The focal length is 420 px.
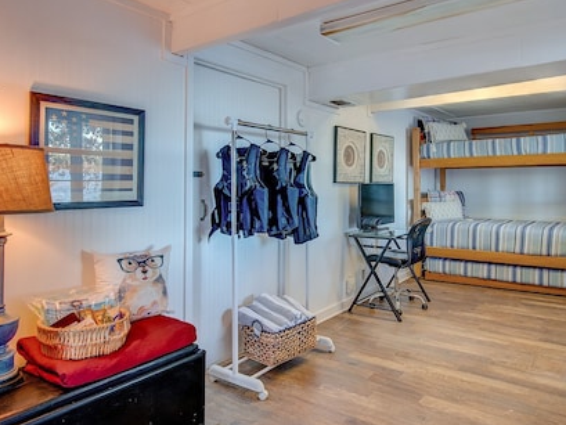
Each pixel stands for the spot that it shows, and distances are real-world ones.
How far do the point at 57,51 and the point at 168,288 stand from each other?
134 cm

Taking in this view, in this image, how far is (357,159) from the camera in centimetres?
426

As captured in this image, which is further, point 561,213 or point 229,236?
point 561,213

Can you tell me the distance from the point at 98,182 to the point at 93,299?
0.59m

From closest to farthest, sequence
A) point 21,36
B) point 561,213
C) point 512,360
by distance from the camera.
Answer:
1. point 21,36
2. point 512,360
3. point 561,213

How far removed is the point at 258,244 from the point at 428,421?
167 cm

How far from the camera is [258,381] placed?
2.63 meters

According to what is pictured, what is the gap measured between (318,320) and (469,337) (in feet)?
4.23

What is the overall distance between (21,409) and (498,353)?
9.34 feet

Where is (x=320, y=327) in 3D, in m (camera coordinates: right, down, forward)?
(0.34, 0.99, 3.75)

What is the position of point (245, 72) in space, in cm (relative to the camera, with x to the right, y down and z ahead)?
(-27, -104, 308)

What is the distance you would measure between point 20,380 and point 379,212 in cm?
322

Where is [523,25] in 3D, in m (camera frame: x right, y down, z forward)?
(1.51, -1.17, 2.41)

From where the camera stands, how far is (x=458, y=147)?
5130 mm

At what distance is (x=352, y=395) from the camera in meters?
2.55

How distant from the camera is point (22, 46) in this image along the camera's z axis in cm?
198

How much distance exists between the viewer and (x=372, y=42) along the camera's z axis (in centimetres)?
285

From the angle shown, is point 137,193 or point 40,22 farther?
point 137,193

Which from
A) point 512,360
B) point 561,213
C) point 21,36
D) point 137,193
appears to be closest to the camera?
point 21,36

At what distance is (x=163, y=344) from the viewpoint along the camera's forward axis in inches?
81.0

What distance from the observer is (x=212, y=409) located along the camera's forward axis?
2499 millimetres

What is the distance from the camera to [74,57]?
2152 millimetres

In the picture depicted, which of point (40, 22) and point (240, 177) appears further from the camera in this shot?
point (240, 177)
